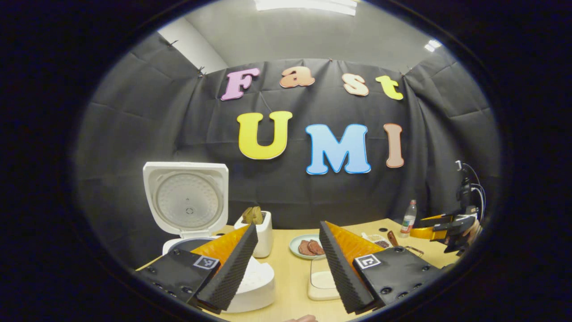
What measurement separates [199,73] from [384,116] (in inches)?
65.57

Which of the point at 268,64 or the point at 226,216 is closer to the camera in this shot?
the point at 226,216

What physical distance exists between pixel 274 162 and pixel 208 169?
0.50 meters

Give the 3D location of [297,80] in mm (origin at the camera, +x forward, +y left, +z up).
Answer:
(867, -75, 688)

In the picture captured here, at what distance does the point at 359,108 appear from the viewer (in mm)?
812

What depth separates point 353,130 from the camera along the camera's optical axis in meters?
0.79

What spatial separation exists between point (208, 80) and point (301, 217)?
1452 millimetres

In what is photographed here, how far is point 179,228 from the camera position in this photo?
30.8 cm

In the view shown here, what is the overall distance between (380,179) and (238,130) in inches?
38.58

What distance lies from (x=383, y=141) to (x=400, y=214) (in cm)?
55.3

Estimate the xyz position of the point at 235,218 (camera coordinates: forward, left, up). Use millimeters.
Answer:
(832, 343, -405)

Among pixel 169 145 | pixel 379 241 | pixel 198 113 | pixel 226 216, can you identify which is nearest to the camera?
pixel 226 216

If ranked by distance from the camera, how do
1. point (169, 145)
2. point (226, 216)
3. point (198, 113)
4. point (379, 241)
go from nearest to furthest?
point (226, 216) → point (379, 241) → point (169, 145) → point (198, 113)

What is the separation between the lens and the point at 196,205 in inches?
13.77

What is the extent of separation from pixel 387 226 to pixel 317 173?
2.003 ft

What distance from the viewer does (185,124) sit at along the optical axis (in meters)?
0.87

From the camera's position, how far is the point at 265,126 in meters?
0.86

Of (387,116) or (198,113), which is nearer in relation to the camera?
(387,116)

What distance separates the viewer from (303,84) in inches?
33.88

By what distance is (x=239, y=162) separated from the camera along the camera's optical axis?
2.762 feet

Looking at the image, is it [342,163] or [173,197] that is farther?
[342,163]

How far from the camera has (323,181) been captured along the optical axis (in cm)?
80.5

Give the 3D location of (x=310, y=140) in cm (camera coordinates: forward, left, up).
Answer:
(82.5, -13.5, 16.1)
